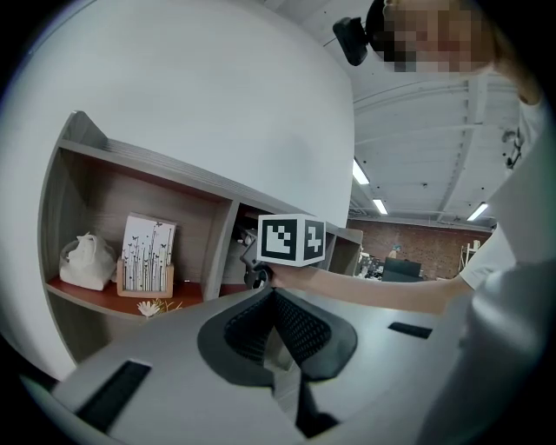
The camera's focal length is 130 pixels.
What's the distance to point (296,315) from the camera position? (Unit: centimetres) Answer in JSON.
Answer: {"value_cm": 7.6}
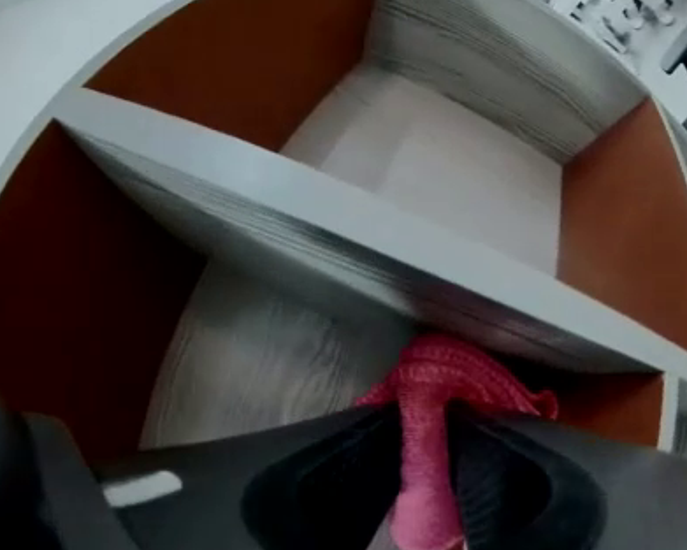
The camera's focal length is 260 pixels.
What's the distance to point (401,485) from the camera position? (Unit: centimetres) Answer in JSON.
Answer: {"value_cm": 10.0}
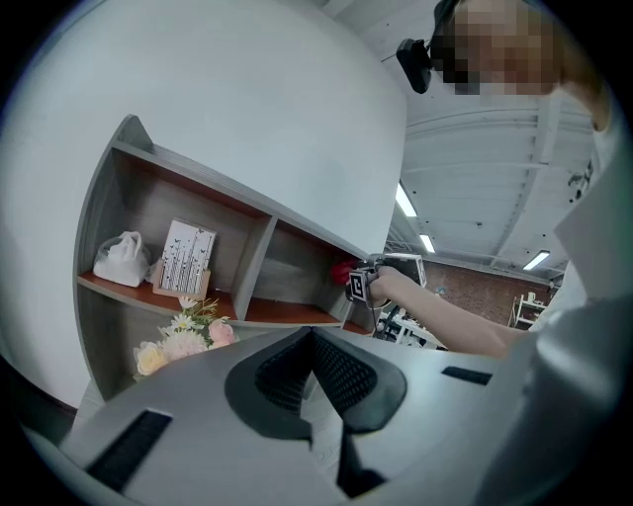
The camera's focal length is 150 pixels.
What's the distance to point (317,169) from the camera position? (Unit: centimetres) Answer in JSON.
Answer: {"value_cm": 45.3}
